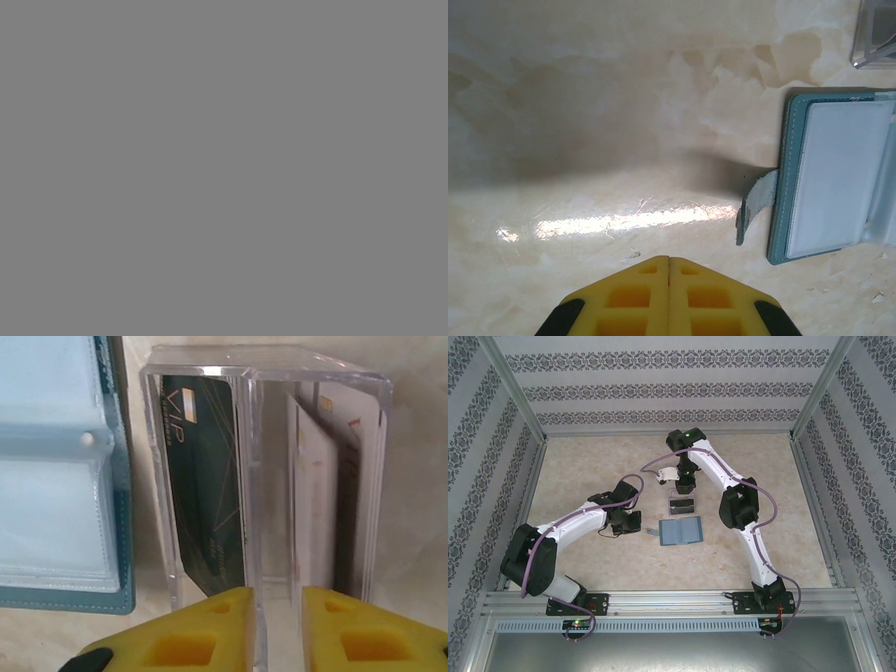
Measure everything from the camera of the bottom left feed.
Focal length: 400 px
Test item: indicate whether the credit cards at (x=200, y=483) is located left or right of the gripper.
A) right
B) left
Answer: B) left
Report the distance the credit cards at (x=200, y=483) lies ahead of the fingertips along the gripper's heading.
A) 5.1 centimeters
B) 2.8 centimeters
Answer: A) 5.1 centimeters
